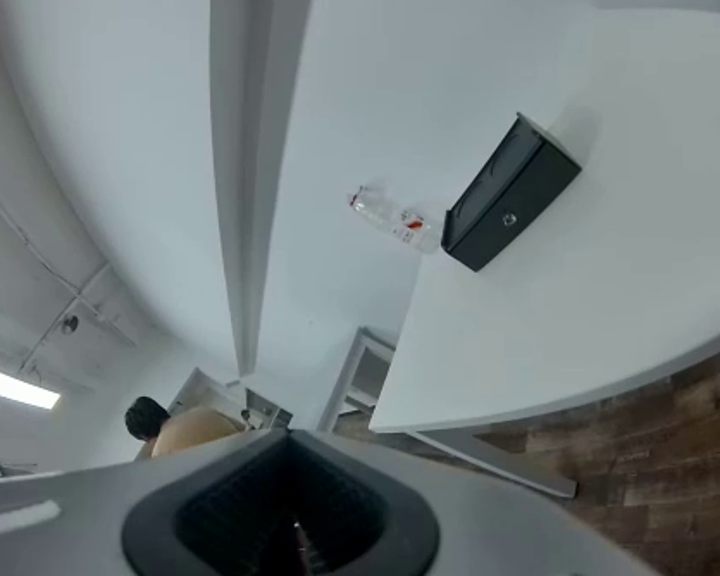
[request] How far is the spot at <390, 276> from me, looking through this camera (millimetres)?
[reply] Roughly 1013 mm.
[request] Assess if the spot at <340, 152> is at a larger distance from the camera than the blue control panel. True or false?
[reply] No blue control panel in this image.
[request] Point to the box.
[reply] <510, 194>
